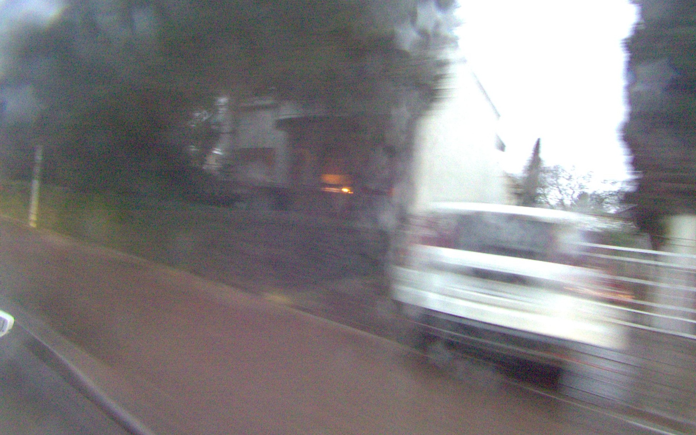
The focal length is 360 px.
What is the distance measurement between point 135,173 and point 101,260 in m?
1.77

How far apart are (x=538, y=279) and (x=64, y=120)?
822cm

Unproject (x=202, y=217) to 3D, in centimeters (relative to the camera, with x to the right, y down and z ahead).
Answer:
(-251, -16, 612)

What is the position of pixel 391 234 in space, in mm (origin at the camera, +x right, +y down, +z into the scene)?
(996, 163, 8487)

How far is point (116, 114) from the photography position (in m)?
6.21

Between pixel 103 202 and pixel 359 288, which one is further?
pixel 103 202

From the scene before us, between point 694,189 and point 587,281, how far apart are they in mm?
4664

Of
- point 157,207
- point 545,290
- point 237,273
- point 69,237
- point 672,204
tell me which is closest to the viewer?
point 545,290

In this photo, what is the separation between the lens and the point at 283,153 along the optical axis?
1197cm

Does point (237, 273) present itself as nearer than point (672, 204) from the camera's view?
Yes

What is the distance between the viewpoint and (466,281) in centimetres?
326

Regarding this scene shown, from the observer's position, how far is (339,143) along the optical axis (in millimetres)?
5941

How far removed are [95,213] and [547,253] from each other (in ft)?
29.9

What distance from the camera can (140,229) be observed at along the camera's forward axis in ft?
23.8

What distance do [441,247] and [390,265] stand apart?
5204 millimetres

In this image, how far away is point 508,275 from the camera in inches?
122

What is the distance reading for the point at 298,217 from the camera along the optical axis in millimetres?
5561

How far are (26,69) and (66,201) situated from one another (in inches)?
139

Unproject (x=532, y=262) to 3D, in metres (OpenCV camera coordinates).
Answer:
(1.56, 0.29, 3.06)

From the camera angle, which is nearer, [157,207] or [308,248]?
[308,248]

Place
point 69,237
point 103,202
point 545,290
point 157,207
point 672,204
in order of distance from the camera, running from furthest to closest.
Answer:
point 69,237 > point 103,202 > point 157,207 > point 672,204 > point 545,290

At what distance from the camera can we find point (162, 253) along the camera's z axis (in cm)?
672

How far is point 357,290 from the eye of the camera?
7.07 metres
